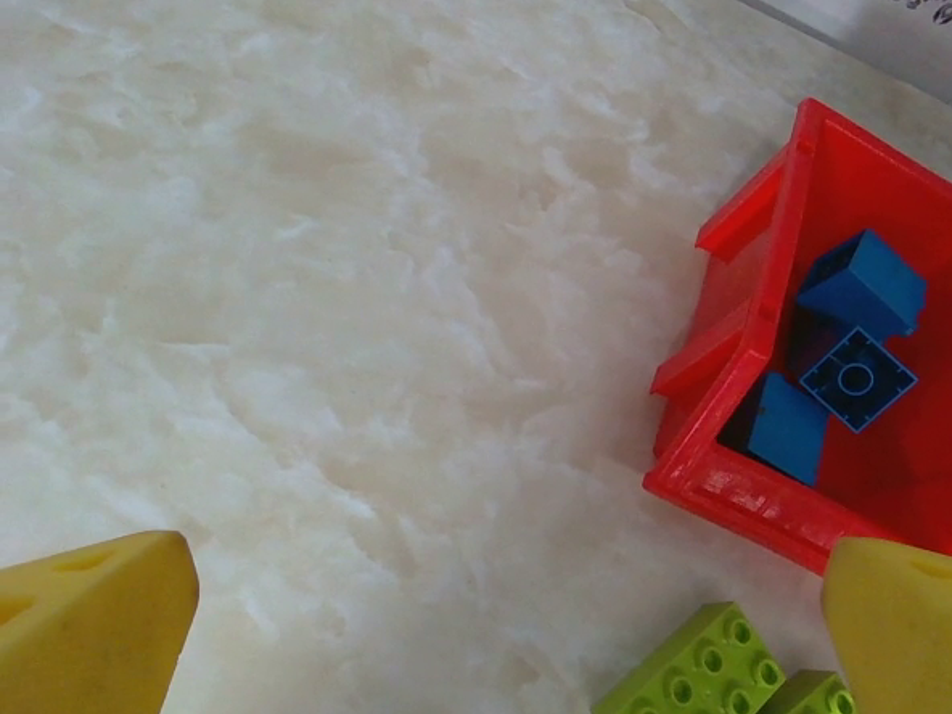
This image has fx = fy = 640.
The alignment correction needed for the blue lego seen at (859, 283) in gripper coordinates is 5.9 in to the right and 1.0 in down.
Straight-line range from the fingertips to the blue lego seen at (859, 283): 9.4 in.
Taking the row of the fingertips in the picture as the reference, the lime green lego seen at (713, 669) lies below it.
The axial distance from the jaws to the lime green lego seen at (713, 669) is 3.0 in.
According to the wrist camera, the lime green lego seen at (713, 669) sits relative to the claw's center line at 5.1 in down.
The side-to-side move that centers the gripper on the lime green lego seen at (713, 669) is 2.8 in to the right.
